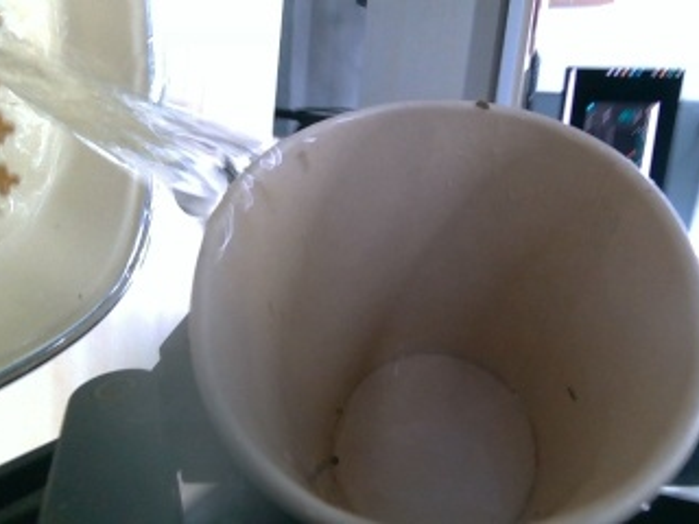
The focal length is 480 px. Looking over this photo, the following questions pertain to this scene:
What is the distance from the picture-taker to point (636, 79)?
1.628 metres

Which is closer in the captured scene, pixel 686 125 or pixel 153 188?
pixel 153 188

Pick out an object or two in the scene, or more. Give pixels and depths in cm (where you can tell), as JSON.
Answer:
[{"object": "paper cup", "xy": [453, 328]}, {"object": "strainer pot", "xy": [16, 219], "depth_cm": 12.6}]

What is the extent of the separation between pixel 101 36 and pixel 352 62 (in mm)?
2029

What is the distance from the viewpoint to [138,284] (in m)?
0.298

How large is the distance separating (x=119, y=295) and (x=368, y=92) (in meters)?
1.540

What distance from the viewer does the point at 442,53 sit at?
1428 mm

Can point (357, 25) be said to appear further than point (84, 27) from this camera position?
Yes

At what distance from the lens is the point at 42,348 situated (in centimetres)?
11.2

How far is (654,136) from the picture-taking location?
5.440 feet

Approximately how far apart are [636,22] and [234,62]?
7.041 feet

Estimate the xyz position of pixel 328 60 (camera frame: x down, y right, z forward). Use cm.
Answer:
(-76.7, -7.7, 180.4)

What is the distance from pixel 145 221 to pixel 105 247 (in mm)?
12

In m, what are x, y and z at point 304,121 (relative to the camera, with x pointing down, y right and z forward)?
(-0.296, -0.093, 1.005)

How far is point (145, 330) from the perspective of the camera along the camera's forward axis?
1.014ft

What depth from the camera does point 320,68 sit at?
1754mm

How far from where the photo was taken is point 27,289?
0.121 metres
